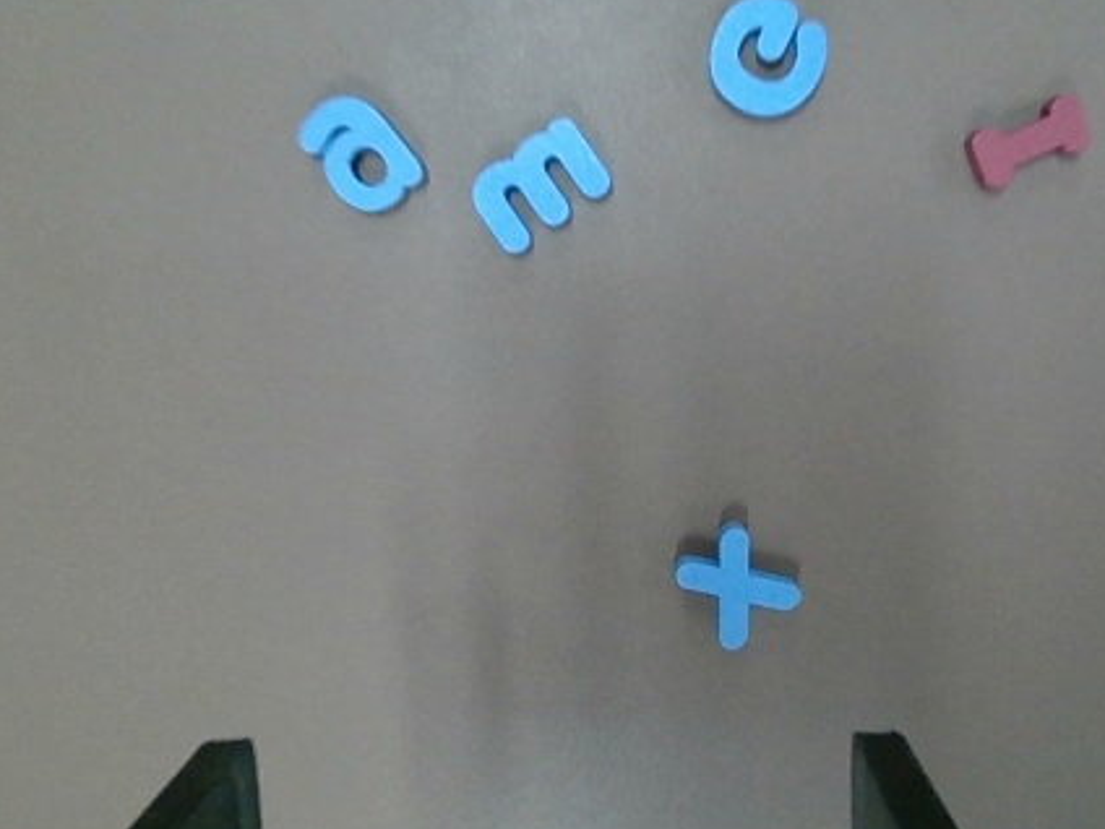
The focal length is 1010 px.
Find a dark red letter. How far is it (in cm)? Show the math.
Pixel: (1030, 142)
Opposite edges: (970, 168), (1087, 117)
Span in the image = √((1087 − 970)² + (168 − 117)²) = 128 px
Real span ≈ 3.5 cm
Distance from the camera = focal length × real span ÷ span in the image = 1010 × 3.5 ÷ 128 = 27.6 cm
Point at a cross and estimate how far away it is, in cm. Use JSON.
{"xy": [741, 585], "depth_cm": 30.0}
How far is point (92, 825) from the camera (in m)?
0.32
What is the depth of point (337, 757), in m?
0.32
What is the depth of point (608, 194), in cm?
28.9
